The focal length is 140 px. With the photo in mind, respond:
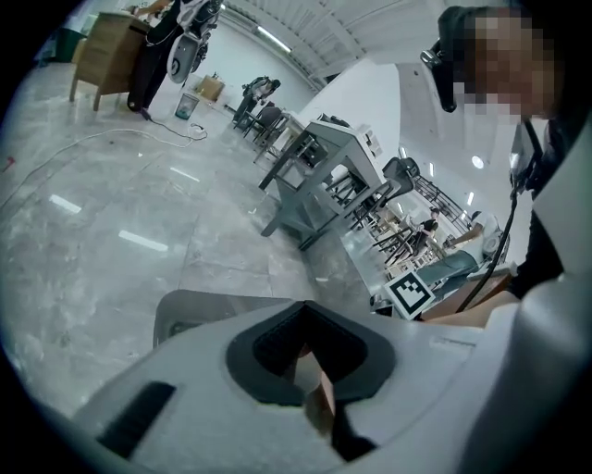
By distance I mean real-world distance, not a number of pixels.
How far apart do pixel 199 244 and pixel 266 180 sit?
0.91 meters

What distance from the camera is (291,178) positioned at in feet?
5.73

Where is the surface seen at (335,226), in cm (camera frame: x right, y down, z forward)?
(26.4, -5.1, 103.4)

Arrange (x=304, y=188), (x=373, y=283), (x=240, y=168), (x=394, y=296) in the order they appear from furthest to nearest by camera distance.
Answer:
(x=240, y=168) → (x=373, y=283) → (x=304, y=188) → (x=394, y=296)

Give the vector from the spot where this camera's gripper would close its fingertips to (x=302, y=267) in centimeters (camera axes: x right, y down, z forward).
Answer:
(1.0, 18.3, 83.8)

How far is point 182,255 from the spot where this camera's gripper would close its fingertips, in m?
0.57

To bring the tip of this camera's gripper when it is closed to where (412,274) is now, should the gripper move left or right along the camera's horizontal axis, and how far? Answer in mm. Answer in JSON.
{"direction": "right", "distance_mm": 177}

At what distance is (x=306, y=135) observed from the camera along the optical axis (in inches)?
39.95

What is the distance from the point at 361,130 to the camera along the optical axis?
281.2 cm

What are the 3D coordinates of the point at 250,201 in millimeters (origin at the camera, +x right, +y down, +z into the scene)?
(-383, -243, 1018)

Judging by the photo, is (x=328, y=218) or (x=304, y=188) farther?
(x=328, y=218)

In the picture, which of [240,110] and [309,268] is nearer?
[309,268]

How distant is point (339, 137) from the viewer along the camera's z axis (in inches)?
24.46

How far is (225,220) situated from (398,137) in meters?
5.06

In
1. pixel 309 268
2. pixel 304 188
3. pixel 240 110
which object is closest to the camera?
pixel 304 188

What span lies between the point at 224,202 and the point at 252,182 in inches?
21.20

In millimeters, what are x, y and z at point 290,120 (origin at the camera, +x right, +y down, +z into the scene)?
(-115, -1361, 1420)

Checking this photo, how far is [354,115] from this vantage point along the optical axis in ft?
8.30

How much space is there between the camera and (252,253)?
2.334 ft

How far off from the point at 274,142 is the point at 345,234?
1.94 meters

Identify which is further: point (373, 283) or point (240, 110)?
point (240, 110)

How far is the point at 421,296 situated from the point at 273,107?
2.85 meters

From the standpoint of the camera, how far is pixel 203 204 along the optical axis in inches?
26.36

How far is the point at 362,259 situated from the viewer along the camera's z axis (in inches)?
39.57

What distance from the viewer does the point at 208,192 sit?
749 mm

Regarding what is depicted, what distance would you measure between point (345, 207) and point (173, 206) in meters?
0.97

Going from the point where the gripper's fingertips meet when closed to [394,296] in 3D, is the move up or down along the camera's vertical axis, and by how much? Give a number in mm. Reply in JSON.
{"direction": "down", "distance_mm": 41}
